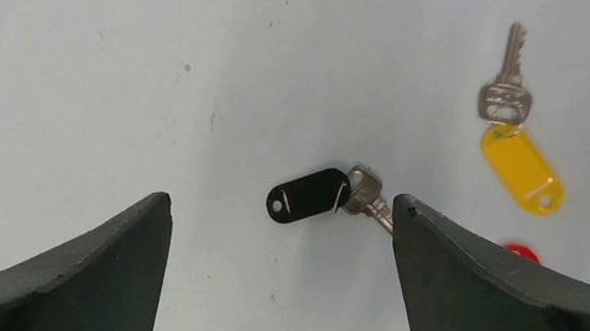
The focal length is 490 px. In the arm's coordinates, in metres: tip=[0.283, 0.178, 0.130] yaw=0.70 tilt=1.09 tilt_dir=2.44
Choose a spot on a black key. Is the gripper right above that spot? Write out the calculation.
Black key: at (318, 193)
Spot straight below the gripper: (348, 216)
Error right in the picture ~ -0.015 m
Error up in the picture ~ 0.013 m
Picture right, in the arm's axes = (cos(yaw), sin(yaw)) = (cos(0.70), sin(0.70)) = (0.765, 0.644)
Picture up, in the arm's axes = (-sin(yaw), cos(yaw)) = (-0.644, 0.765)
Move = error right * picture right + error up * picture up = -0.015 * (0.765, 0.644) + 0.013 * (-0.644, 0.765) = (-0.020, 0.000) m
New position = tip + move = (0.283, 0.178) + (-0.020, 0.000) = (0.263, 0.178) m
Distance to move = sqrt((-0.020)**2 + 0.000**2) = 0.02000 m
Lined up (within 0.02 m)? 0.02000 >= 0.02, so no
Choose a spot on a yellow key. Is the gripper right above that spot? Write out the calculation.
Yellow key: at (513, 156)
Spot straight below the gripper: (348, 216)
Error right in the picture ~ 0.083 m
Error up in the picture ~ 0.028 m
Picture right, in the arm's axes = (cos(yaw), sin(yaw)) = (cos(0.70), sin(0.70)) = (0.765, 0.644)
Picture up, in the arm's axes = (-sin(yaw), cos(yaw)) = (-0.644, 0.765)
Move = error right * picture right + error up * picture up = 0.083 * (0.765, 0.644) + 0.028 * (-0.644, 0.765) = (0.045, 0.075) m
New position = tip + move = (0.283, 0.178) + (0.045, 0.075) = (0.328, 0.253) m
Distance to move = sqrt(0.045**2 + 0.075**2) = 0.087 m
Lined up (within 0.02 m)? 0.087 >= 0.02, so no
